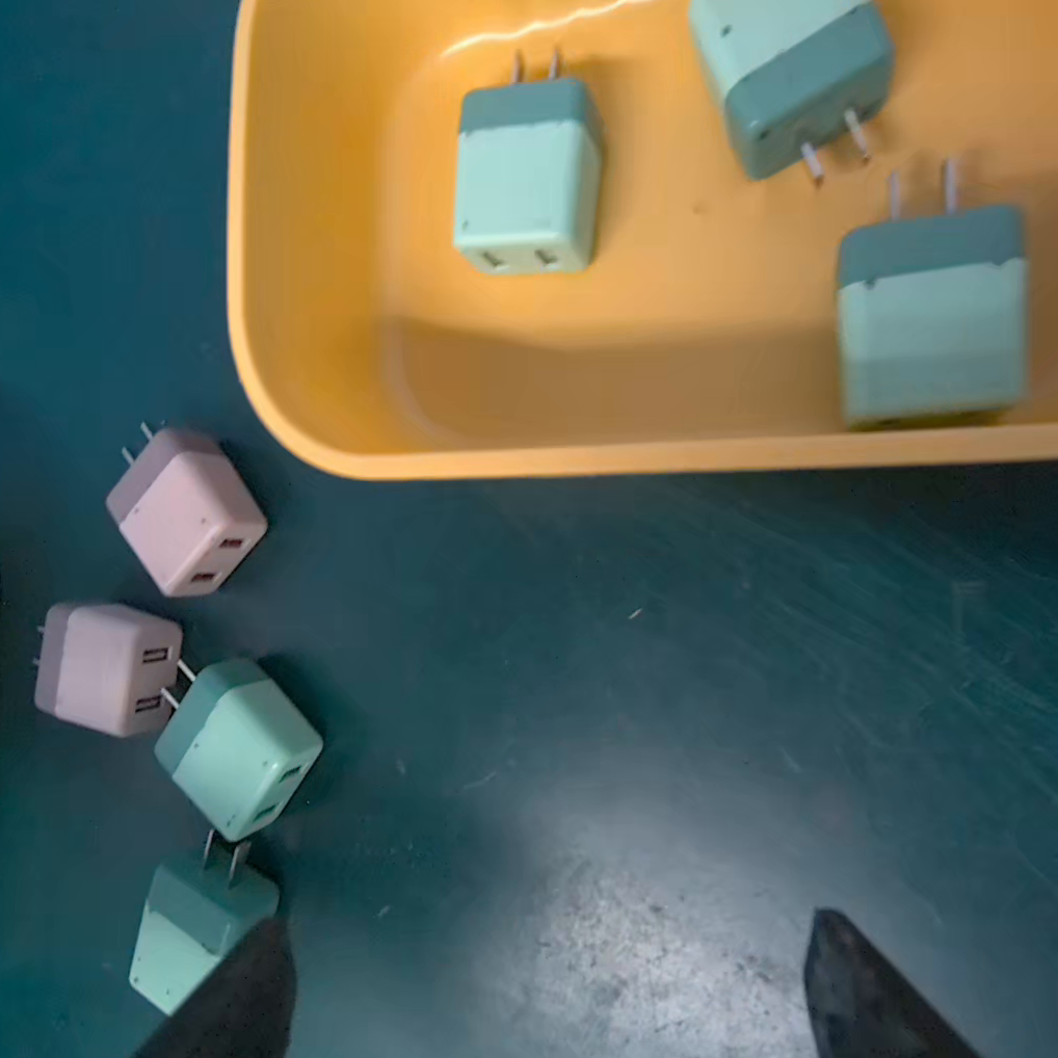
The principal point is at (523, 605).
With the camera at the origin and axes x right, y down, z forward, what are the coordinates of the pink plug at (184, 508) in cm? (-12.5, -2.2, 25.1)
